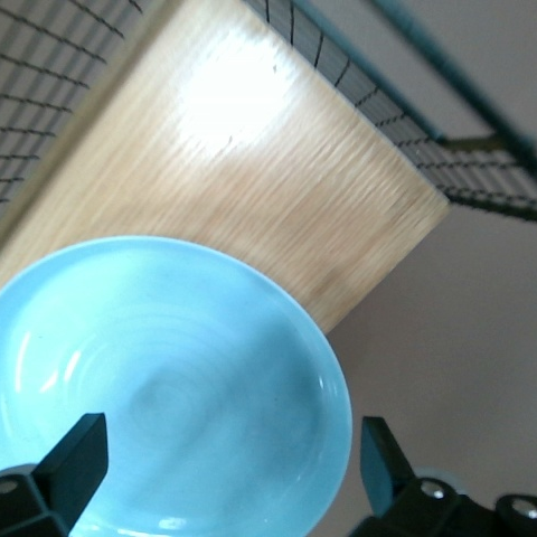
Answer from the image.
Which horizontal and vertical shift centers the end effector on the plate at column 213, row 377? Move the gripper 1.4 cm to the left and 0.4 cm up.
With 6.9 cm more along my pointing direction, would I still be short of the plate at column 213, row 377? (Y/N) N
